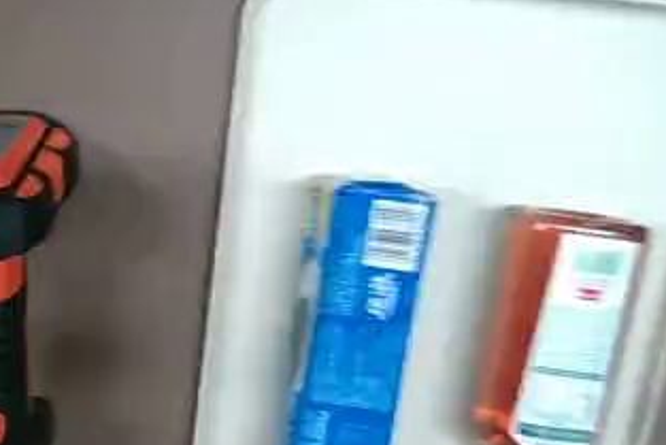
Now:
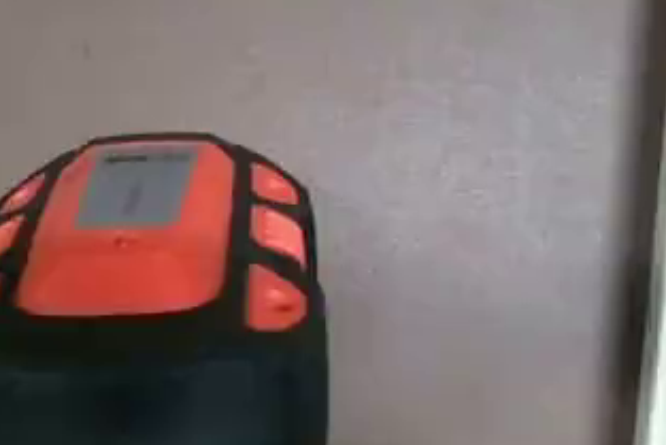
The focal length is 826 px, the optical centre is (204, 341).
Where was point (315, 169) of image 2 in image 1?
[86, 130]
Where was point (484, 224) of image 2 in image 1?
[157, 160]
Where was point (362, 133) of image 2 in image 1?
[106, 116]
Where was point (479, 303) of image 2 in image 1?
[154, 194]
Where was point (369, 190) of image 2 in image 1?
[108, 141]
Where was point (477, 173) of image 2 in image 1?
[155, 137]
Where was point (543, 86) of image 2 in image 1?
[184, 101]
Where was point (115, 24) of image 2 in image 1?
[2, 60]
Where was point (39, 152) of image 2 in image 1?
out of view
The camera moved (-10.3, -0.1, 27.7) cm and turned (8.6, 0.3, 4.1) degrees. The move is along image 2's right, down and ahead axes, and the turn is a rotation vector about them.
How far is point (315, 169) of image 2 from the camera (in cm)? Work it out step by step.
In image 1: (86, 130)
Lens distortion: small
With the camera's turn undone = (86, 130) rotated by (-8.6, -0.3, -4.1) degrees = (75, 267)
Disparity in x = 75 - 315 = -240 px
Pixels from centre = 75 - 204 = -129 px
Depth = (focal length * move right - pixels from centre * move ahead) / disparity = (826 * (-10.3) - (-129) * 27.7) / (-240) = (-8507.8 - (-3573.3)) / (-240) = -4934.5 / (-240) = 20.6 cm
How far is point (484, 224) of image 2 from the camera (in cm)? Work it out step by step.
In image 1: (157, 160)
Lens distortion: small
With the camera's turn undone = (157, 160) rotated by (-8.6, -0.3, -4.1) degrees = (145, 290)
Disparity in x = 145 - 484 = -339 px
Pixels from centre = 145 - 204 = -59 px
Depth = (focal length * move right - pixels from centre * move ahead) / disparity = (826 * (-10.3) - (-59) * 27.7) / (-339) = (-8507.8 - (-1634.3)) / (-339) = -6873.5 / (-339) = 20.3 cm
